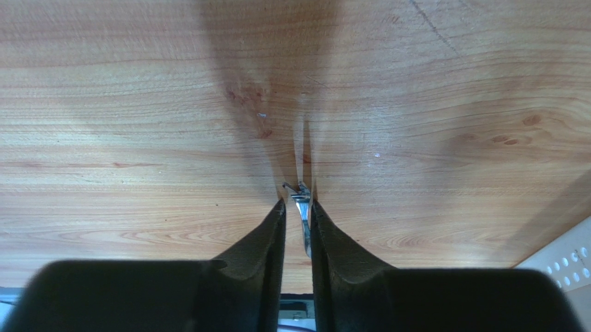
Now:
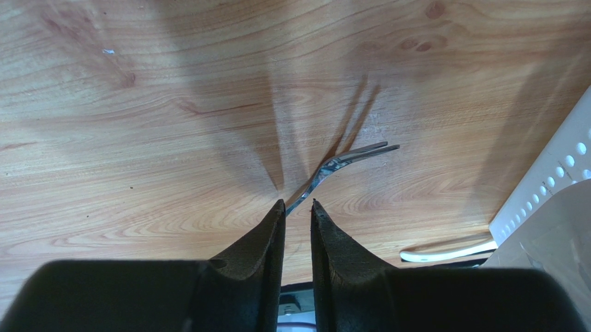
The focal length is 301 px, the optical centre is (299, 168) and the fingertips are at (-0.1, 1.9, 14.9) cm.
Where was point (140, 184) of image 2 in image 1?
[226, 203]
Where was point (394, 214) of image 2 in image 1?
[428, 252]
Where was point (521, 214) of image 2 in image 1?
[547, 270]
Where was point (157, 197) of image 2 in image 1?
[234, 214]
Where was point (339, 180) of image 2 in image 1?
[394, 221]
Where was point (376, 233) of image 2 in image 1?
[405, 263]
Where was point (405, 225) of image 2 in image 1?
[433, 261]
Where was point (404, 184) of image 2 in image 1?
[448, 231]
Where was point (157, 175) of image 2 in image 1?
[244, 199]
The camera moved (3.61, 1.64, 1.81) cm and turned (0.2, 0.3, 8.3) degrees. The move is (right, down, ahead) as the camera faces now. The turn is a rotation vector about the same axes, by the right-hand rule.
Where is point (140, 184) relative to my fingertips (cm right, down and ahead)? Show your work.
Same point in image 1: (226, 203)
Lens distortion: small
Without the rotation = (226, 203) rotated by (-0.2, -0.3, -8.3) degrees = (230, 214)
Parallax in x = 230 - 140 = 90 px
Pixels from centre = 230 - 299 = -69 px
Depth = (focal length * move right - pixels from centre * move ahead) / parallax = (301 * 3.61 - (-69) * 1.81) / 90 = (1086.61 - (-124.89)) / 90 = 1211.5 / 90 = 13.5 cm
Right of the camera = (x - centre x) * depth / focal length = (140 - 299) * 13.5 / 301 = -7.1 cm
Down from the camera = (y - centre y) * depth / focal length = (184 - 168) * 13.5 / 301 = 0.7 cm
Offset = (right, down, depth) - fingertips = (-7.1, 0.7, 13.5) - (-0.1, 1.9, 14.9) = (-7.0, -1.2, -1.4) cm
Would closing now pinch that exact spot? no
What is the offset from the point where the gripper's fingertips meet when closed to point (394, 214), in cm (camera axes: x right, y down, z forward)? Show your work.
Same point in image 1: (428, 252)
Lens distortion: small
Without the rotation = (428, 252) rotated by (-0.2, -0.3, -8.3) degrees = (437, 234)
Parallax in x = 437 - 394 = 43 px
Pixels from centre = 437 - 299 = 138 px
Depth = (focal length * move right - pixels from centre * move ahead) / parallax = (301 * 3.61 - 138 * 1.81) / 43 = (1086.61 - 249.78) / 43 = 836.83 / 43 = 19.5 cm
Right of the camera = (x - centre x) * depth / focal length = (394 - 299) * 19.5 / 301 = 6.2 cm
Down from the camera = (y - centre y) * depth / focal length = (214 - 168) * 19.5 / 301 = 3.0 cm
Offset = (right, down, depth) - fingertips = (6.2, 3.0, 19.5) - (-0.1, 1.9, 14.9) = (6.3, 1.1, 4.6) cm
Would closing now pinch that exact spot? no
